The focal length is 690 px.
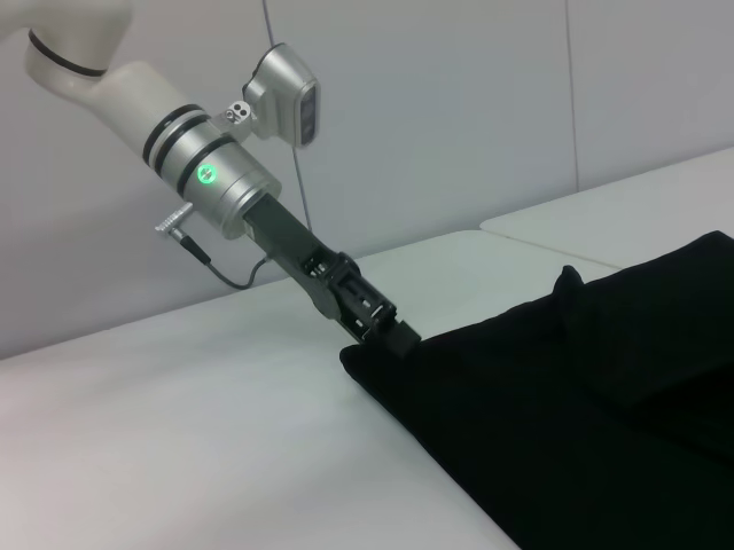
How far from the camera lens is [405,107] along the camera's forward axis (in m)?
0.85

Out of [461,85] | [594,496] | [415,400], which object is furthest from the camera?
[461,85]

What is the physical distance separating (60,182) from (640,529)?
639 mm

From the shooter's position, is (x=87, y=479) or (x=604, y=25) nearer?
(x=87, y=479)

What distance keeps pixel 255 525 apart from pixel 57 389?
0.32 meters

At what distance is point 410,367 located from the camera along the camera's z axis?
0.53 metres

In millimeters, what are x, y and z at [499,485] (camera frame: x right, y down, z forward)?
(67, 112, 375)

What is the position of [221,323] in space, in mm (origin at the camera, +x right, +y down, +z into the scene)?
(-159, 50, 727)

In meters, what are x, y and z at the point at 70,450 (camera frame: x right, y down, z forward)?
(-0.225, 0.129, 0.520)

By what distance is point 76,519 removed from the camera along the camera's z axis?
43.5cm

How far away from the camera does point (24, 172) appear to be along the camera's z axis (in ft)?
2.33

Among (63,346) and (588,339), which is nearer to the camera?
(588,339)

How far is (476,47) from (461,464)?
62.0 cm

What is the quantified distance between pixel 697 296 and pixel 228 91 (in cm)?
51.5

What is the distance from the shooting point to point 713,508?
0.33m

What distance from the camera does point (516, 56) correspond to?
2.941 ft

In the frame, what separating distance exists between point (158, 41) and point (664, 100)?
2.302 ft

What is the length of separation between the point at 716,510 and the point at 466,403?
6.62 inches

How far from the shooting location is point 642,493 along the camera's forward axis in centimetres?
35.0

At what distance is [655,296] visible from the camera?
58.9 centimetres

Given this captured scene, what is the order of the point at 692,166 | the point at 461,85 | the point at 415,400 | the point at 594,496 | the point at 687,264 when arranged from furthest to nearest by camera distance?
1. the point at 692,166
2. the point at 461,85
3. the point at 687,264
4. the point at 415,400
5. the point at 594,496

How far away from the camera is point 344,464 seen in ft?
1.45

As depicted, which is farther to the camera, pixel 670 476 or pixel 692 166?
pixel 692 166
